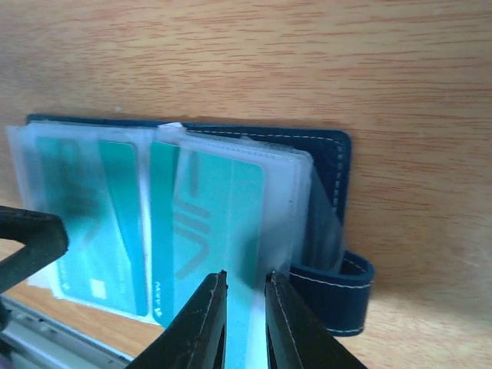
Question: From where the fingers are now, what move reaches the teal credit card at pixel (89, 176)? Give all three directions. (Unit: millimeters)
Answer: 68 to the left / 17 up / 48 forward

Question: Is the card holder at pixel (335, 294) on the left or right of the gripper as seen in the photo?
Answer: right

